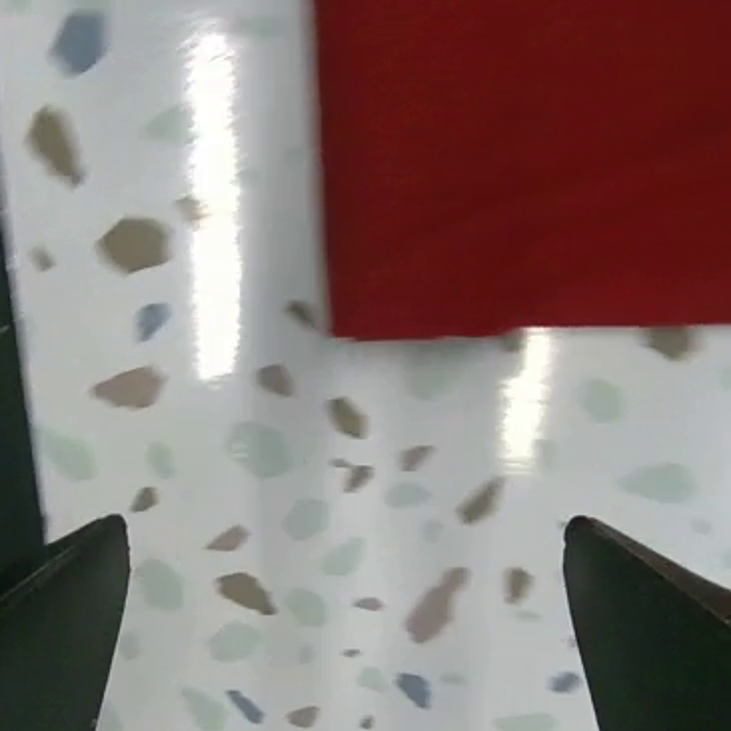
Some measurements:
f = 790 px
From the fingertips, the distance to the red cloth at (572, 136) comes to 0.12 m.
